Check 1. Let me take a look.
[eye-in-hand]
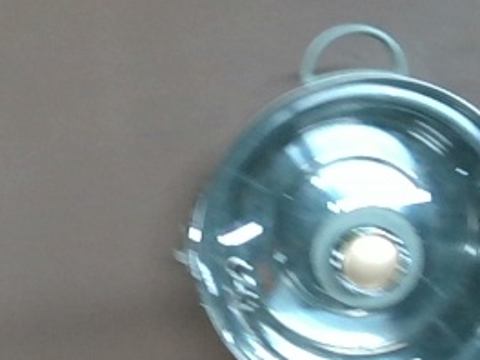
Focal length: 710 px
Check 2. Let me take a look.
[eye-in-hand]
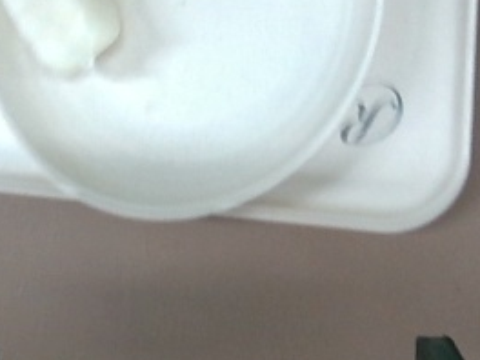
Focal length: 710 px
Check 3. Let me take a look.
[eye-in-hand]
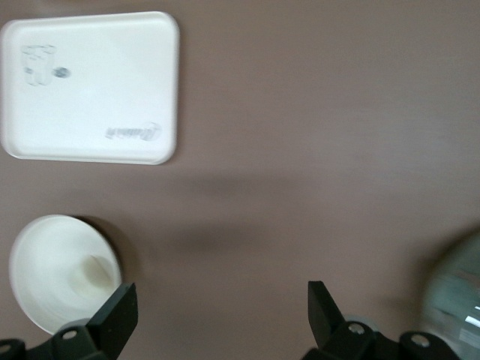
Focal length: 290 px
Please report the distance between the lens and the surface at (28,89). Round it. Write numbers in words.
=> forty-seven centimetres
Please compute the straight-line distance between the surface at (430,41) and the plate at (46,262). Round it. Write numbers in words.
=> sixty-five centimetres
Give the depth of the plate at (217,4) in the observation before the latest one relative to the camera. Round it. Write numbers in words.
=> thirty-two centimetres
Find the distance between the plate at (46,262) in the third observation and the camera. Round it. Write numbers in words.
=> forty-eight centimetres
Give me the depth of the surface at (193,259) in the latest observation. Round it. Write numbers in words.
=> forty-four centimetres
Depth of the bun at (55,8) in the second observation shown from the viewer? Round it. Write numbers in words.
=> thirty centimetres
